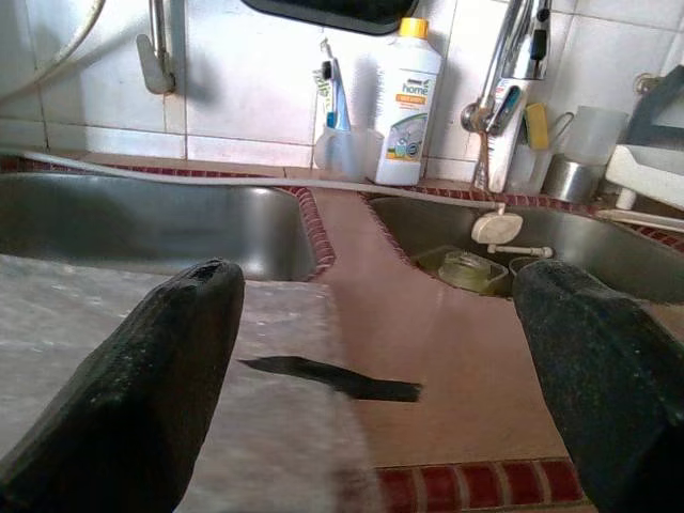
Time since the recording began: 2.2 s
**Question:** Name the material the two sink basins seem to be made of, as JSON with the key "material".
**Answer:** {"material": "metal"}

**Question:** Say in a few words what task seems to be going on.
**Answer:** Possibly clearing or wiping the counter

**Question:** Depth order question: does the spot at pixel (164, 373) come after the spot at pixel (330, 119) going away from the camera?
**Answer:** no

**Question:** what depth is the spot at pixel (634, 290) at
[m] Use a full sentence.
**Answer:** Seen from the camera, the spot at pixel (634, 290) lies at a depth of 0.608 m.

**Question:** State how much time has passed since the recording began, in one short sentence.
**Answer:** 2.2 s have passed since the recording began.

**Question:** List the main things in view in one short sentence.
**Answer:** There are two sinks, a white bottle with a yellow cap, a clear cup holding slim items, a hose, a yellow sponge and a dark strip on the counter.

